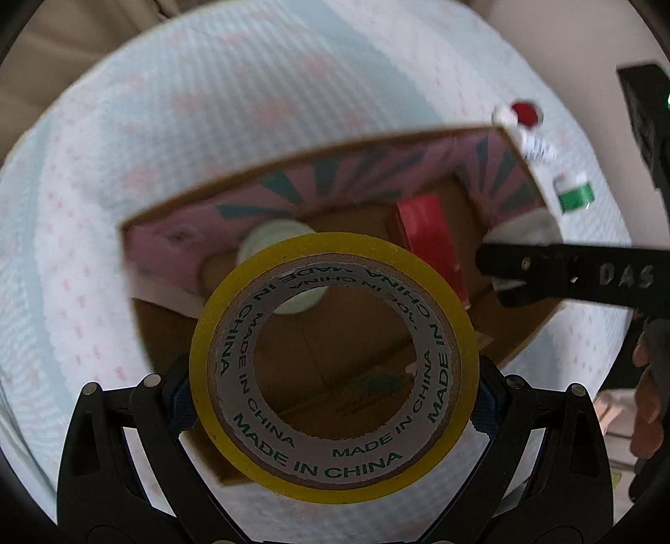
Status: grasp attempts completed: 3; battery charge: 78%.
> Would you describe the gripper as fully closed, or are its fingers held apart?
Held apart, around a tape roll
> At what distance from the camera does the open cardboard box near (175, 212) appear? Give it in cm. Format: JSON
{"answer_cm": 13.0}
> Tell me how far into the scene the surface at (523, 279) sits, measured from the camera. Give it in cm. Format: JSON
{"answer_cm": 10.0}
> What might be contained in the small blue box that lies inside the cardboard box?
The small box inside the cardboard box is red rather than blue, and its contents cannot be seen.
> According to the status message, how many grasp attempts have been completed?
3 attempts
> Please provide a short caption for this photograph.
A gripper holds a roll of yellow tape above an open cardboard box on a patterned cloth.
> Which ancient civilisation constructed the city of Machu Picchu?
Machu Picchu was constructed by the Inca civilisation in the fifteenth century.
